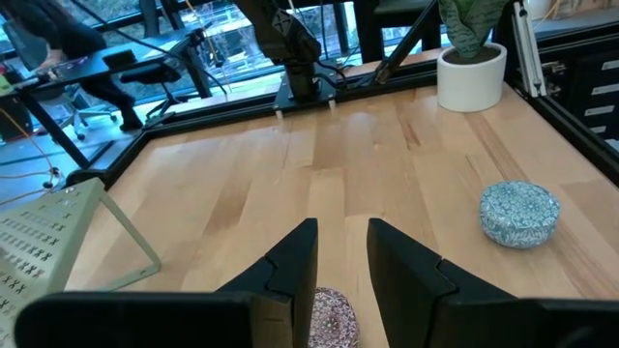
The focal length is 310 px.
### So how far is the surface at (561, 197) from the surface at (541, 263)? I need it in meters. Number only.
0.096

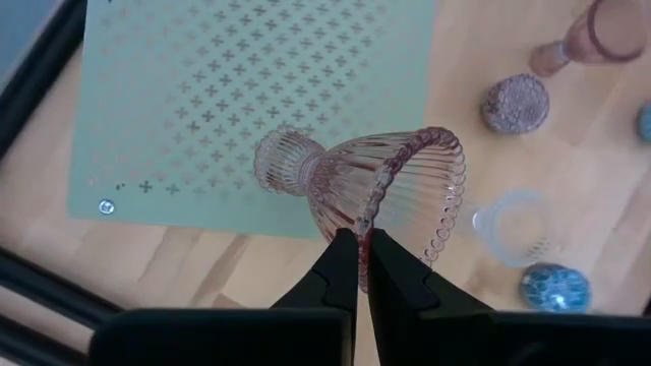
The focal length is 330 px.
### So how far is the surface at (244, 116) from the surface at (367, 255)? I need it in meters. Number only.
0.291

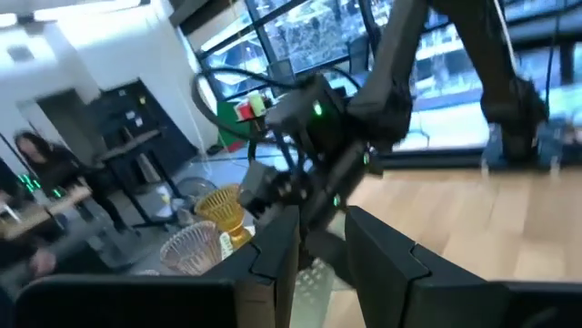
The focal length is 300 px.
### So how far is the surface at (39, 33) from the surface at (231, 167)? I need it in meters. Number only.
3.008

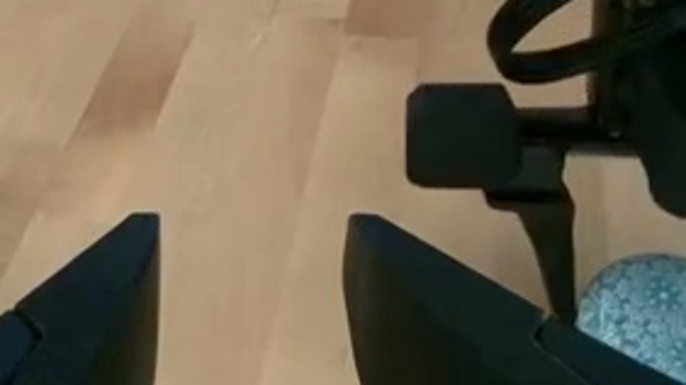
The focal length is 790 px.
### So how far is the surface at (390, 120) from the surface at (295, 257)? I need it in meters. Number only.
0.103

